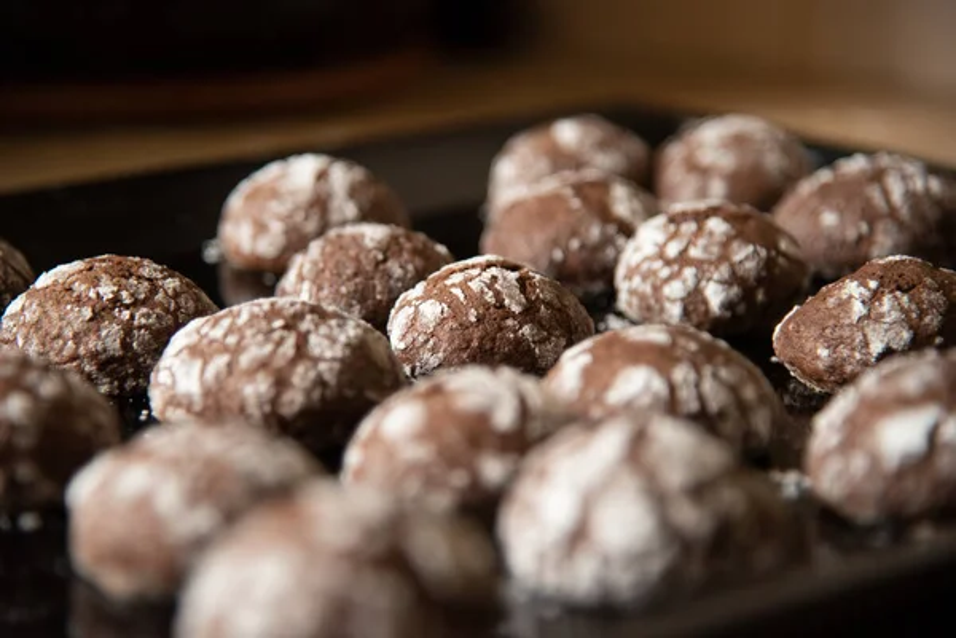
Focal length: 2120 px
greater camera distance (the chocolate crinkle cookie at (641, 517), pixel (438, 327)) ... Pixel (438, 327)
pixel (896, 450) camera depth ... 13.2 inches
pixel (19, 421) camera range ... 14.0 inches
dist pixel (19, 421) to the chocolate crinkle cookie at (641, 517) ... 4.4 inches
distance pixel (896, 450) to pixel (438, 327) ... 4.3 inches
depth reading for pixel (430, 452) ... 13.3 inches
